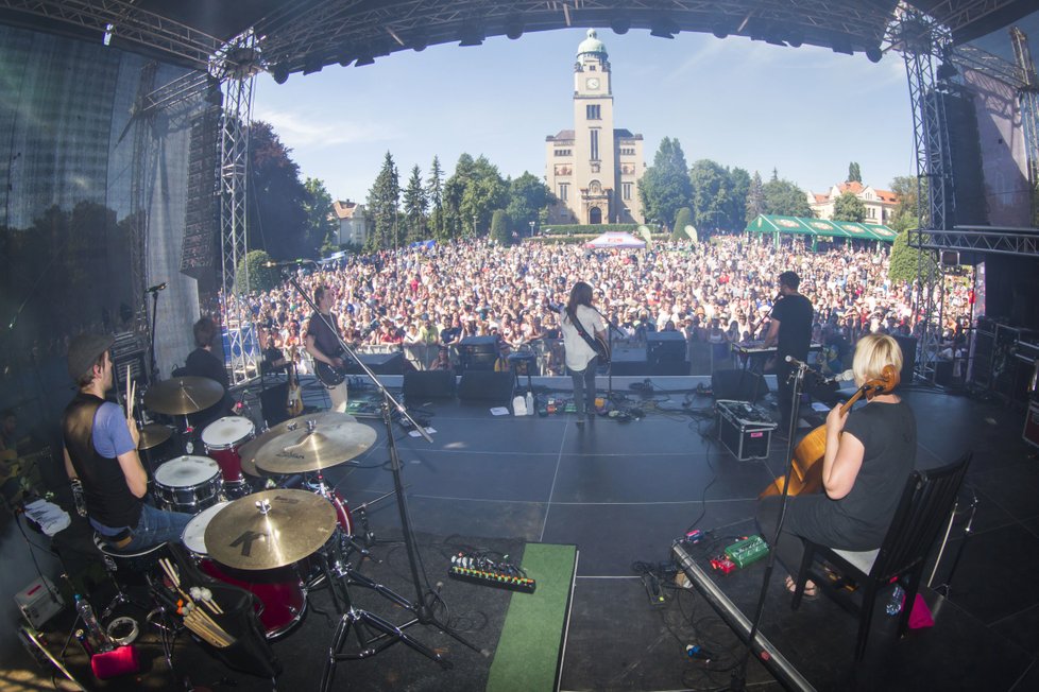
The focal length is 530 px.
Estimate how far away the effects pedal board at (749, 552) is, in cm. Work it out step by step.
Opposite edges: (729, 560), (766, 541)
Actual span ≈ 24.9 cm
Span in the image = √((766 − 729)² + (560 − 541)²) = 42 px
Depth = focal length × actual span ÷ span in the image = 530 × 24.9 ÷ 42 = 314.2 cm
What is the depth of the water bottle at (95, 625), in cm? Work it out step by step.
Opposite edges: (79, 594), (101, 652)
Actual span ≈ 31.5 cm
Span in the image = √((101 − 79)² + (652 − 594)²) = 62 px
Depth = focal length × actual span ÷ span in the image = 530 × 31.5 ÷ 62 = 269.3 cm
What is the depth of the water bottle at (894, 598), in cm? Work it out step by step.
Opposite edges: (902, 588), (889, 616)
Actual span ≈ 15.7 cm
Span in the image = √((902 − 889)² + (616 − 588)²) = 31 px
Depth = focal length × actual span ÷ span in the image = 530 × 15.7 ÷ 31 = 268.4 cm
